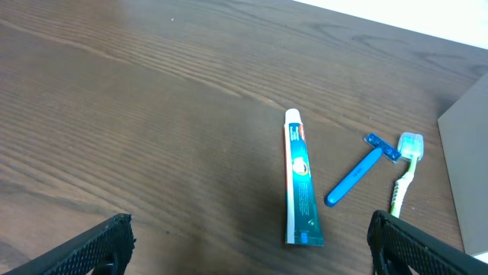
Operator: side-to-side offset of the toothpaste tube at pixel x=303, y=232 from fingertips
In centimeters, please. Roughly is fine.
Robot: 5 centimeters to the right
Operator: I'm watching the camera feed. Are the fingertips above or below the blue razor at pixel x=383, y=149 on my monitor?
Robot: Below
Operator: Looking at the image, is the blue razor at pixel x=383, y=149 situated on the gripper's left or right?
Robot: Right
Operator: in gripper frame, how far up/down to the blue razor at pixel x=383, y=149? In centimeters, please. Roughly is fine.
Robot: 6 centimeters down
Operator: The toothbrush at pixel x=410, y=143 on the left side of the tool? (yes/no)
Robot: No
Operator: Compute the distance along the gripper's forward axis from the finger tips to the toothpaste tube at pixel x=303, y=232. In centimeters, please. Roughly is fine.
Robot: 8 centimeters
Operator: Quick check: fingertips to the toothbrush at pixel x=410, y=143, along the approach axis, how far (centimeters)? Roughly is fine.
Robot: 18 centimeters
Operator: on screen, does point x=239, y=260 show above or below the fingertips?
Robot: Below
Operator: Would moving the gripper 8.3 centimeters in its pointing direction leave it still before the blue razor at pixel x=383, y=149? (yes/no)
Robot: Yes
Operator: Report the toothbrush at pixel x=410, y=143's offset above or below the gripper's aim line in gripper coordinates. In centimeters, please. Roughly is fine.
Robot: 6 centimeters down
